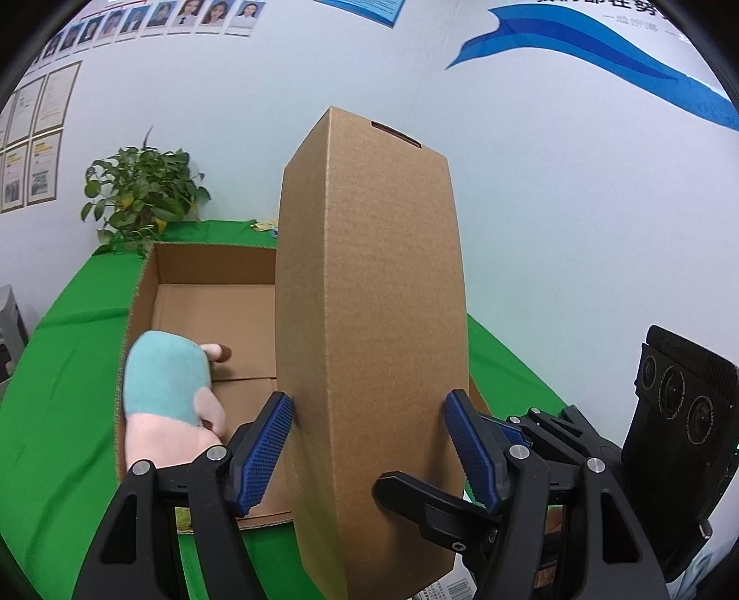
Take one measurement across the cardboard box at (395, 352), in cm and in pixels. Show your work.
True span ≈ 9.1 cm
Edges: (277, 355), (467, 351)
Span in pixels = √((467 - 277)² + (355 - 351)²) = 190 px
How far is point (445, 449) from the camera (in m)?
0.114
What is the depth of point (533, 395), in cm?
61.2
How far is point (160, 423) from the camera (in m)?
0.193
